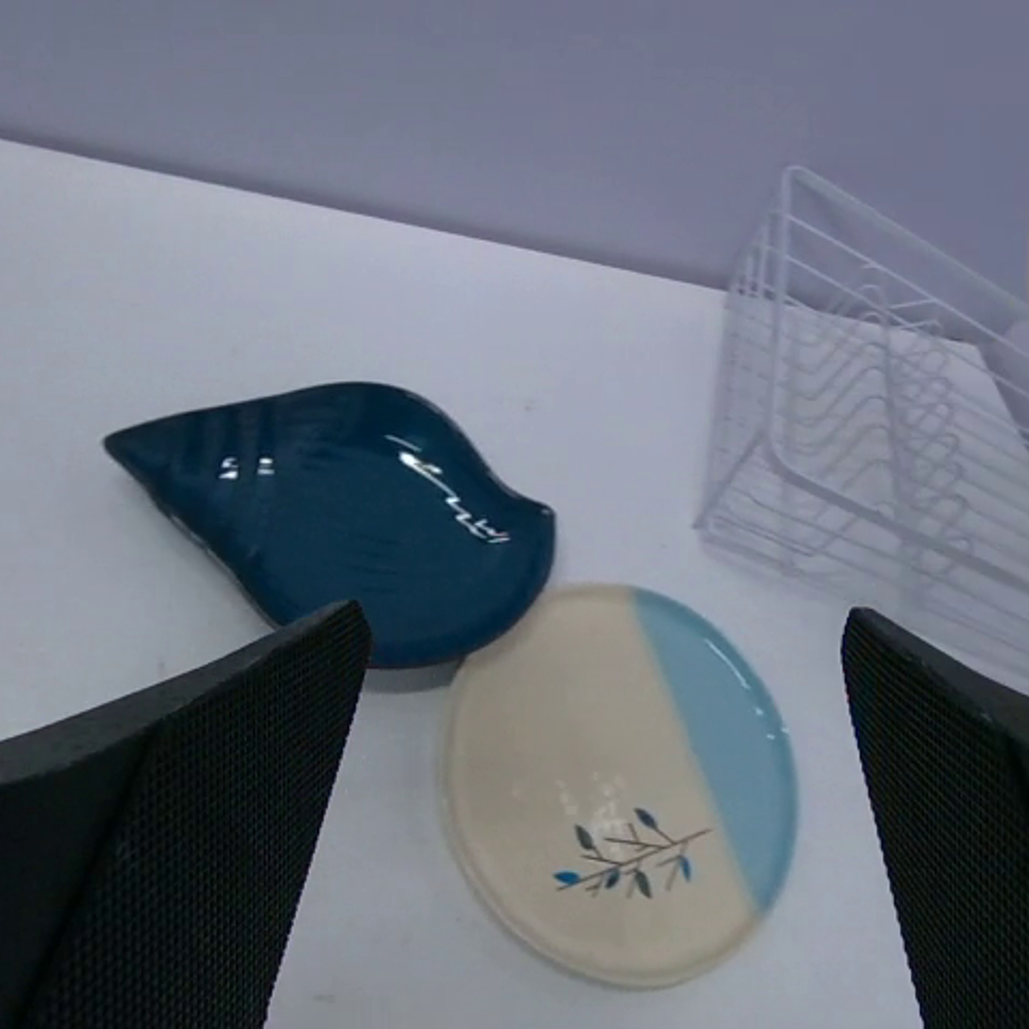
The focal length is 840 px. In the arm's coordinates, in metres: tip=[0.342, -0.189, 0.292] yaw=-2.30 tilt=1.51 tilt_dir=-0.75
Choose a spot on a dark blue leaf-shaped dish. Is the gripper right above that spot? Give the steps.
Dark blue leaf-shaped dish: pixel (339, 491)
Where the gripper would land: (325, 900)
Offset right in the image ≈ -0.039 m
Offset up in the image ≈ 0.191 m
Image right, in the arm's axes = (cos(yaw), sin(yaw)) = (cos(-2.30), sin(-2.30)) = (-0.666, -0.746)
Image up, in the arm's axes = (-sin(yaw), cos(yaw)) = (0.746, -0.666)
Move = offset right × image right + offset up × image up = -0.039 × (-0.666, -0.746) + 0.191 × (0.746, -0.666) = (0.168, -0.098) m
New position = tip + move = (0.342, -0.189) + (0.168, -0.098) = (0.510, -0.287) m
Distance to move = √(0.168² + (-0.098)²) = 0.194 m
Lined up (within 0.02 m)? 0.194 ≥ 0.02, so no
